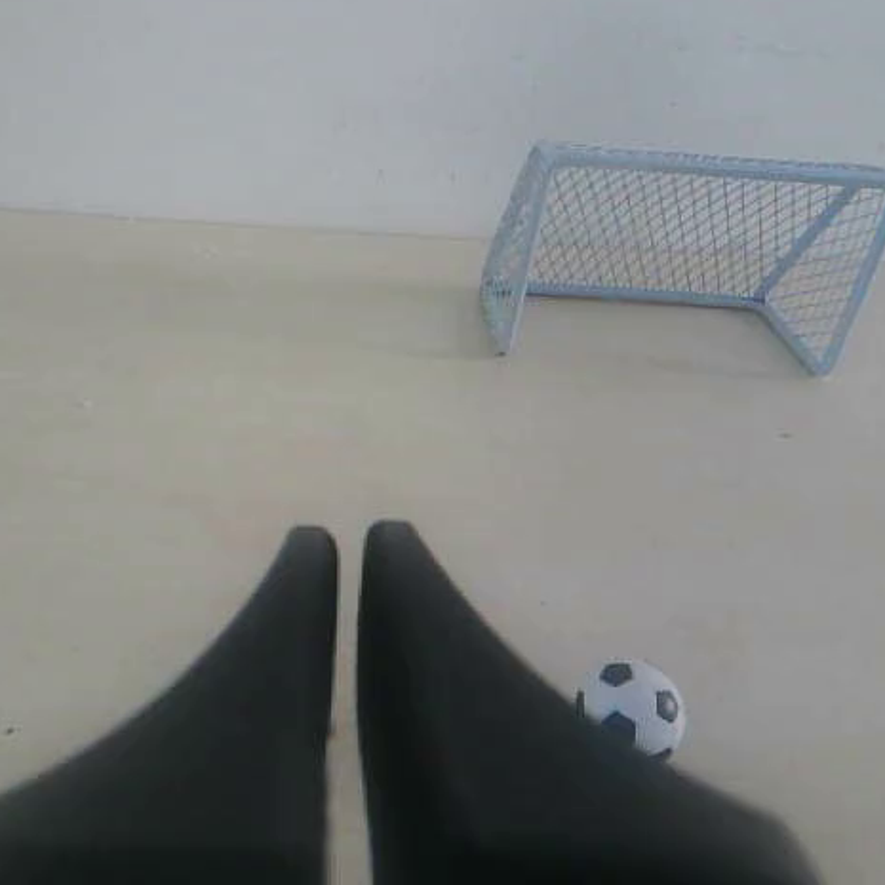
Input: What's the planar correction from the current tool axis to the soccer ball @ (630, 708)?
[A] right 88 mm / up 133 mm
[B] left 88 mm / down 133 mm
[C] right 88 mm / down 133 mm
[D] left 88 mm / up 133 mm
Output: [C]
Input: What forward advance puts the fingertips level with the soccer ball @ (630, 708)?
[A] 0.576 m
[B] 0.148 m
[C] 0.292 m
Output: [B]
